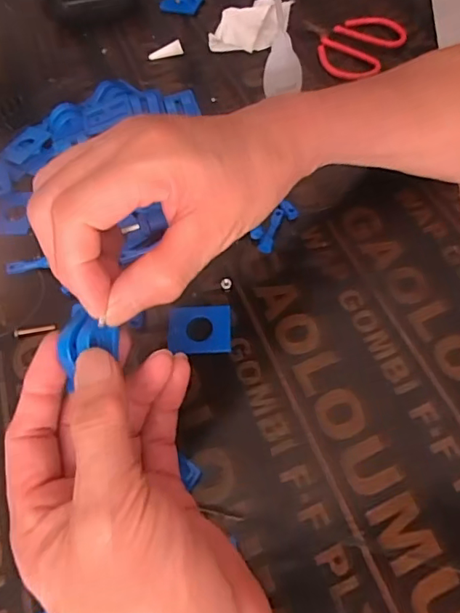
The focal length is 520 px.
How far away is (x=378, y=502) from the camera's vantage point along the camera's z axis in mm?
309

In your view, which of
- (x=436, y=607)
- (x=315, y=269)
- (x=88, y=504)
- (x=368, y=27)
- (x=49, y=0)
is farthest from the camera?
(x=49, y=0)

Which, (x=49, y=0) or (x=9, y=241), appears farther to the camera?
(x=49, y=0)

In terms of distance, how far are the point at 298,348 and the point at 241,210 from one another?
0.12 metres

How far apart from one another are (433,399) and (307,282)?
0.10m

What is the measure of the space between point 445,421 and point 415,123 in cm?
18.0

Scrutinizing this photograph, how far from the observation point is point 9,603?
308 millimetres

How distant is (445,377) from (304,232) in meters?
0.13

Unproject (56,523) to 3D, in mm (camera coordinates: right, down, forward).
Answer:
(-70, 81, 241)

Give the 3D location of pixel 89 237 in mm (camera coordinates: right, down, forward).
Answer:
(-62, -34, 230)

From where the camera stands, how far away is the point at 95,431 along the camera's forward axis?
0.776 feet

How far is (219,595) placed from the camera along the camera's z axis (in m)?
0.22

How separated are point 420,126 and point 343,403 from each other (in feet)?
0.59

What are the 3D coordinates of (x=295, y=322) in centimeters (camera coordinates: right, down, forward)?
(4.3, 0.4, 35.7)

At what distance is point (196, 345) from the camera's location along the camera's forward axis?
1.165ft

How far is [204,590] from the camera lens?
0.22 metres

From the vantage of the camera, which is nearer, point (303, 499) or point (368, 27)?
point (303, 499)

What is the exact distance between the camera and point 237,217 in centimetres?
26.0

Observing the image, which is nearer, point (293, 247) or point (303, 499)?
point (303, 499)

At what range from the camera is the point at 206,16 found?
0.53m

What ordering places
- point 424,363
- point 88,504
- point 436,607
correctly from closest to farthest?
point 88,504, point 436,607, point 424,363

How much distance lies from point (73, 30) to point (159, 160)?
1.349 ft

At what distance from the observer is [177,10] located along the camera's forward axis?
0.53 meters
